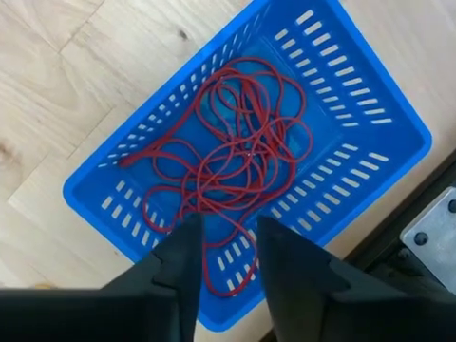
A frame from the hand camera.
the move, not forward, that aims the claw at the blue basket located at (416,133)? In millimetres, please. No need to be exact. Answer in JSON. Use signs: + is right and down.
Answer: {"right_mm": 96, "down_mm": -20}
Range to the blue basket located at (416,133)? In millimetres, please. No need to be exact. Answer in JSON.
Answer: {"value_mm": 154}
